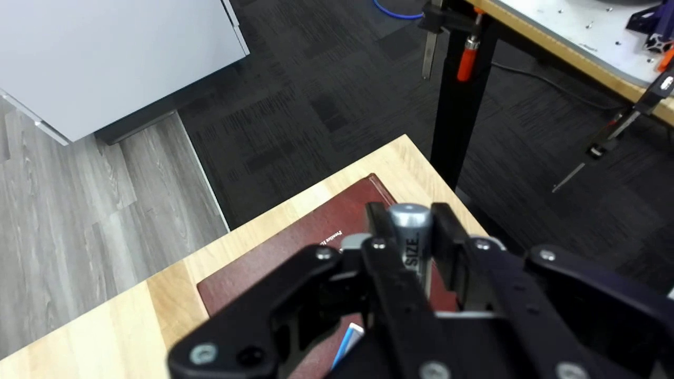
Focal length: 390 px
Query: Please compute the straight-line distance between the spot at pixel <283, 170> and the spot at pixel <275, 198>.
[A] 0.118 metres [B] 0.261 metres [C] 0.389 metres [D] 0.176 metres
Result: A
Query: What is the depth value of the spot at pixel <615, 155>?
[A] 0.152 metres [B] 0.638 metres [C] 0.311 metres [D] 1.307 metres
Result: D
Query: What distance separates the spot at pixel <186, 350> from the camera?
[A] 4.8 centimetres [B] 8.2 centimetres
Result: B
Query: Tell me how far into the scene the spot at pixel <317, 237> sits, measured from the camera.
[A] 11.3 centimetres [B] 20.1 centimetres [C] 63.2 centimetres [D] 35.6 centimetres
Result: D
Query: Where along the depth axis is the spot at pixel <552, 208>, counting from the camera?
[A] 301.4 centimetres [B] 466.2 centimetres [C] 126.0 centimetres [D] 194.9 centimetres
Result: C
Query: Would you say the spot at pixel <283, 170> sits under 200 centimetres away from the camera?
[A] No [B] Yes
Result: B
